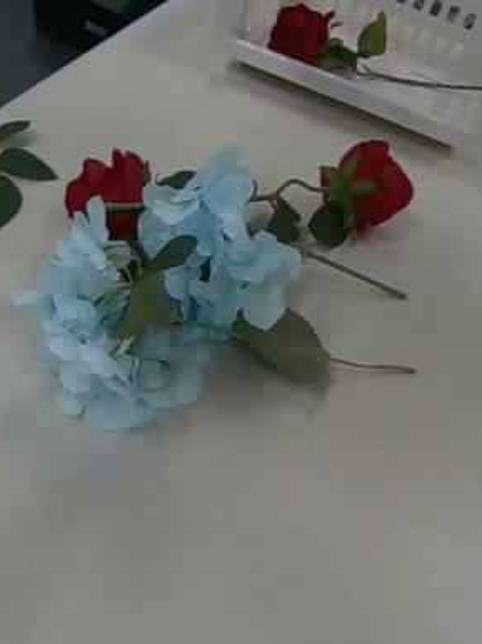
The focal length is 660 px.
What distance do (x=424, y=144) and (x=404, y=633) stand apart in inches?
24.29

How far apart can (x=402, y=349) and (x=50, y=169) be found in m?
0.372

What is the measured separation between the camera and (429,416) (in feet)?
1.721

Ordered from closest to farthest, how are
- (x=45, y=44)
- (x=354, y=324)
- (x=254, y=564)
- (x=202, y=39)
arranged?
(x=254, y=564) → (x=354, y=324) → (x=202, y=39) → (x=45, y=44)

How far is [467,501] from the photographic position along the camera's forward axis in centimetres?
47.2

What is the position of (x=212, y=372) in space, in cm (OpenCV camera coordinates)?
(-2.2, 4.1, 51.2)

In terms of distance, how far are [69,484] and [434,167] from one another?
1.923 ft

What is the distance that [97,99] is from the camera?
0.756 metres

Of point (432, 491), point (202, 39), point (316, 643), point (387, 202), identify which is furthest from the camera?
point (202, 39)

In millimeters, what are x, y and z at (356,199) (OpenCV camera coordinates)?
(112, -117, 653)

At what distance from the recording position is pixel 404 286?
0.634m

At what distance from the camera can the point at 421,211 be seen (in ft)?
2.391

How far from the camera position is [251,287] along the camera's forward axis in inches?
19.12

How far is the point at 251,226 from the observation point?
651 mm

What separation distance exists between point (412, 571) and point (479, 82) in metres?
0.767

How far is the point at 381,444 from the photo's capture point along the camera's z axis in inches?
19.47

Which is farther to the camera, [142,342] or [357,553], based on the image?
[142,342]

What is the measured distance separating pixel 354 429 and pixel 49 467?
227 millimetres

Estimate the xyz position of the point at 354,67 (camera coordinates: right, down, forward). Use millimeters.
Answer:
(149, -332, 901)

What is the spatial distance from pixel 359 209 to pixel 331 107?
0.802 feet

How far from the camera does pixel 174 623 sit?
371 millimetres

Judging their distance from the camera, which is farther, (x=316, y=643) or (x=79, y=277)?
(x=79, y=277)

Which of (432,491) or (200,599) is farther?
(432,491)
